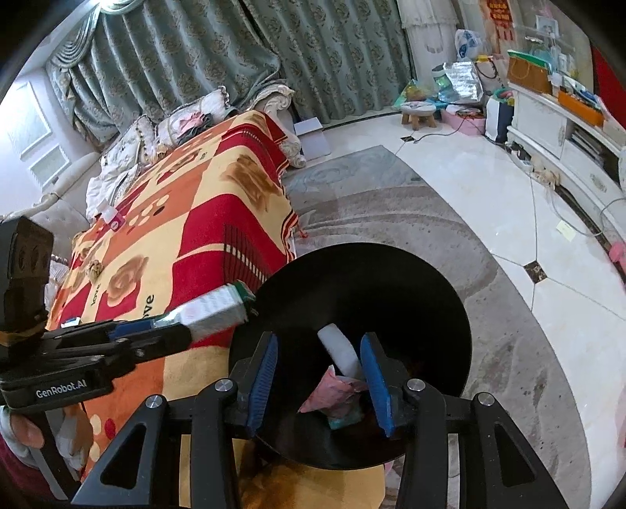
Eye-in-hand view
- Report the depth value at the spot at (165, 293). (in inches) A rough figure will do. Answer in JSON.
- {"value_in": 10}
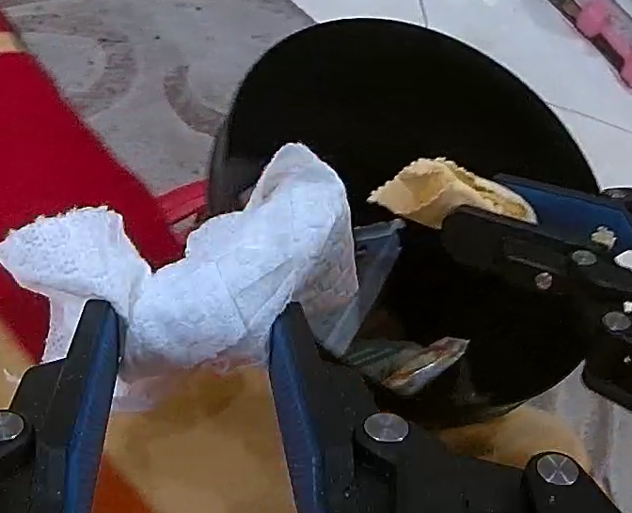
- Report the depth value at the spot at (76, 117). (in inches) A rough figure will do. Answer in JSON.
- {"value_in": 8}
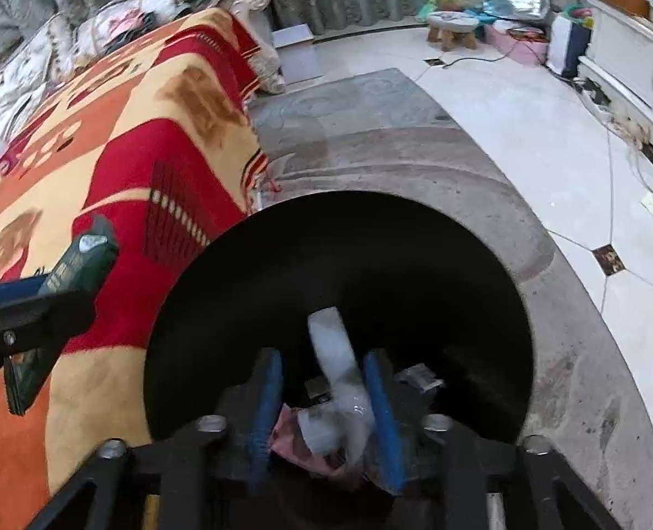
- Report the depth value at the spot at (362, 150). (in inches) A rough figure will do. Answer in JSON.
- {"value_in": 38}
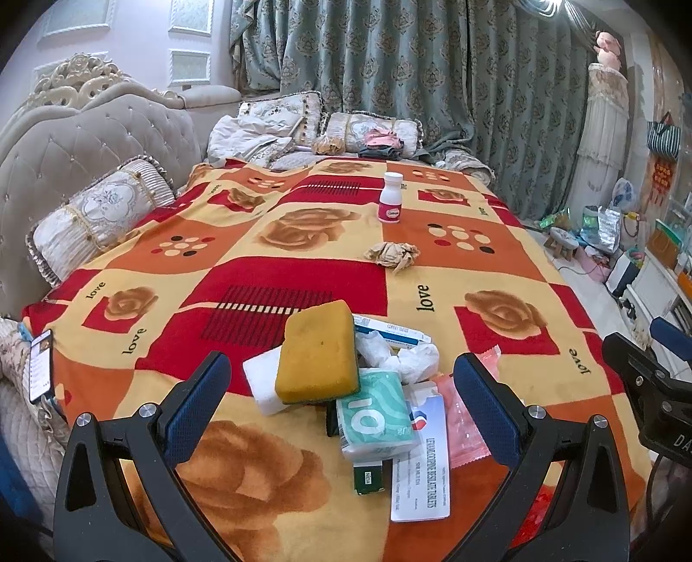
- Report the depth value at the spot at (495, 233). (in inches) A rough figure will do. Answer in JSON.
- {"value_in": 22}
